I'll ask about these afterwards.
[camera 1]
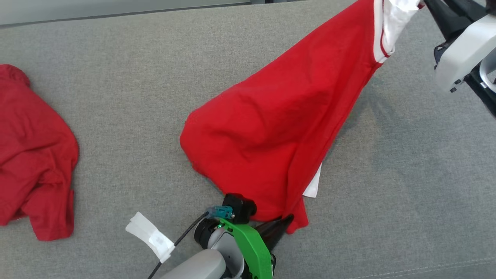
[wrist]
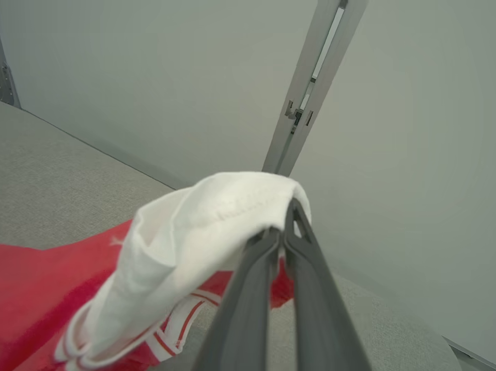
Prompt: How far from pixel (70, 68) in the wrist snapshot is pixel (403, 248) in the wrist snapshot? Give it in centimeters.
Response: ~97.5cm.

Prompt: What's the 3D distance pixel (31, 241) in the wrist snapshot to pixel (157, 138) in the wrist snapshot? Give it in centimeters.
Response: ~45.8cm.

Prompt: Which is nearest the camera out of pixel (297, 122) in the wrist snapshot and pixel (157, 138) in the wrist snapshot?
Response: Pixel (297, 122) in the wrist snapshot.

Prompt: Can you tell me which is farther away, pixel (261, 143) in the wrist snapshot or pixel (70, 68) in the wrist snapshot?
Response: Pixel (70, 68) in the wrist snapshot.

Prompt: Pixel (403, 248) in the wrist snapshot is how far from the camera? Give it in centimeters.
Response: ~56.9cm.

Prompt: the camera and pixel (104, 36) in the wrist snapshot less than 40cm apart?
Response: No.

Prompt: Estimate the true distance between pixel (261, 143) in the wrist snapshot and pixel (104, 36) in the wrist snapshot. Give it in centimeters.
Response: ~44.7cm.

